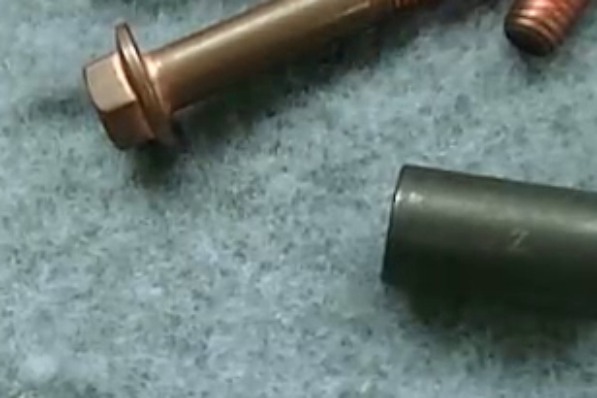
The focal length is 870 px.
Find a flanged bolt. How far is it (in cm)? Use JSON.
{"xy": [295, 24], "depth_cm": 13.6}
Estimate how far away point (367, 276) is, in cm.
13.9
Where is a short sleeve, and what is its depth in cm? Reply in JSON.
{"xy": [518, 241], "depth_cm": 12.1}
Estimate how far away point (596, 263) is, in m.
0.119
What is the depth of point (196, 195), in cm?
14.4
